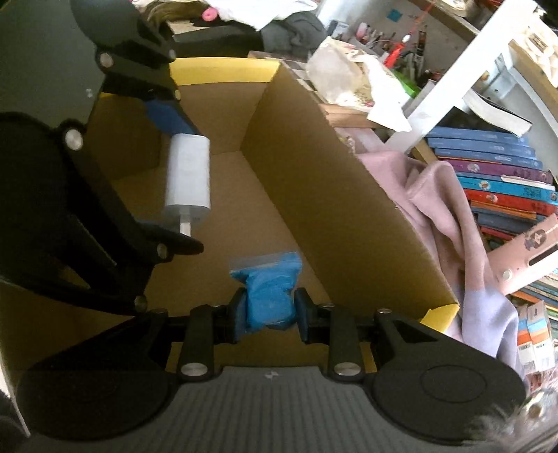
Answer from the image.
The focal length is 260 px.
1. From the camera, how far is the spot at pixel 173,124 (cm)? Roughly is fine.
Somewhere near 14 centimeters.
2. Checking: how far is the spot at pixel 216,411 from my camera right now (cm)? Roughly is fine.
Maybe 4 centimeters.
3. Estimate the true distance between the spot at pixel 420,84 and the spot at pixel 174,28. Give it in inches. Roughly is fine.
I get 22 inches.
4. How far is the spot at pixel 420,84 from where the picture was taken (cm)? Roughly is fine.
Depth: 45 centimeters.
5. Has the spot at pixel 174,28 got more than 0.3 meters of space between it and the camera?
Yes
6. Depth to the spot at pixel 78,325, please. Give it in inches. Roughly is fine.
It's roughly 6 inches from the lens.
